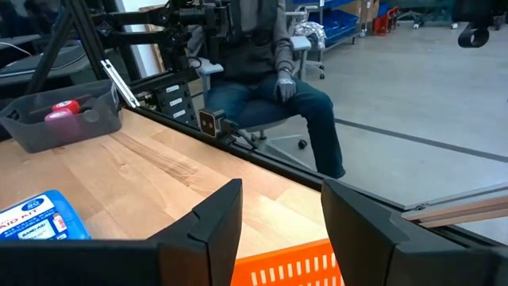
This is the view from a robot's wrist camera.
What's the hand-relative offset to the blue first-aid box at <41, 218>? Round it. left by 0.25 metres, down by 0.12 metres and forward by 0.14 metres
